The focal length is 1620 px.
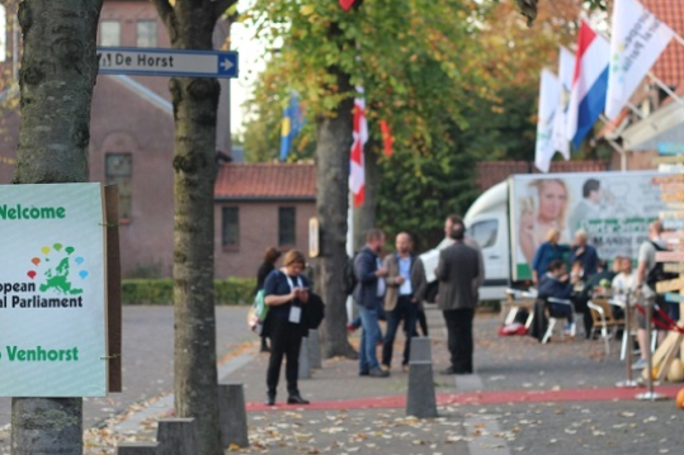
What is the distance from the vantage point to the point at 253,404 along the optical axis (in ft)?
58.0

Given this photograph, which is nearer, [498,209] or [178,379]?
[178,379]

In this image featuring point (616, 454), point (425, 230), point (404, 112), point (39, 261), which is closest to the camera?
point (39, 261)

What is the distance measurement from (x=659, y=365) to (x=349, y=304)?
649 inches

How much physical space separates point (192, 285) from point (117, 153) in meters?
51.2

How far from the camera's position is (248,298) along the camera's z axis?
188 feet

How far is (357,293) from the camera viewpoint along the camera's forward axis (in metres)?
21.2

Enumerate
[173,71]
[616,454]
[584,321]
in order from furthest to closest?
[584,321] > [616,454] > [173,71]

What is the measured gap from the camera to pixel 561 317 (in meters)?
27.7

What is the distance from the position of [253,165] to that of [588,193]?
101 feet

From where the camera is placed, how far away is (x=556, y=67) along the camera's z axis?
176 ft

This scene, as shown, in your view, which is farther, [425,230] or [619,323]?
[425,230]

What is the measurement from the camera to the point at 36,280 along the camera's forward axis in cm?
684

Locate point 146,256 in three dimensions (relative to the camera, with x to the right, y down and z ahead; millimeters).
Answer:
(-7389, 1103, 61253)

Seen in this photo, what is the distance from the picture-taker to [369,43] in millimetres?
24561

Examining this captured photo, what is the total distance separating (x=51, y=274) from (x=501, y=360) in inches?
678

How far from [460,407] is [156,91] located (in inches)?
2014

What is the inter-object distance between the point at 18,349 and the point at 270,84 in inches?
860

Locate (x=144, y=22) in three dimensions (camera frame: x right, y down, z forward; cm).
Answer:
(-792, -823, 6479)

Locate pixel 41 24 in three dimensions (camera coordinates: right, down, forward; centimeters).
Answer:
(-127, -86, 686)

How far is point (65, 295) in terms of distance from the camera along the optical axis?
6.85m

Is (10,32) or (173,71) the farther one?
(10,32)

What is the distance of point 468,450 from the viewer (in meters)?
13.0
